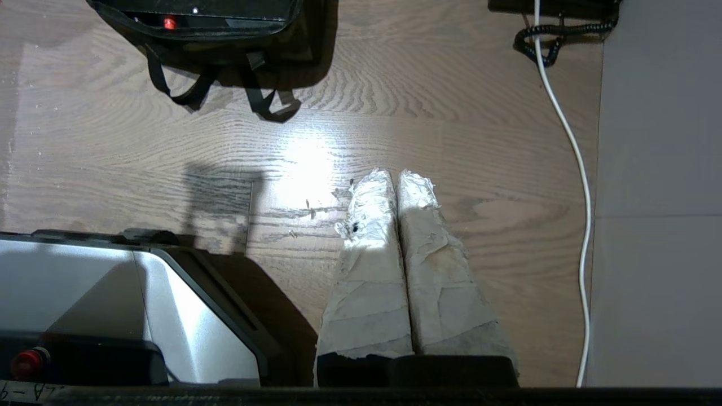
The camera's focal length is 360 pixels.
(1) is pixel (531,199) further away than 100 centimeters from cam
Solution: No.
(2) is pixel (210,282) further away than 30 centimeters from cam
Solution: Yes.
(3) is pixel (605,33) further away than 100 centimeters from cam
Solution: No.
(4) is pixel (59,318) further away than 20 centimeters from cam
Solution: Yes.
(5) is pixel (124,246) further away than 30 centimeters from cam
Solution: Yes.
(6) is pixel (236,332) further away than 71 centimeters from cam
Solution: No.
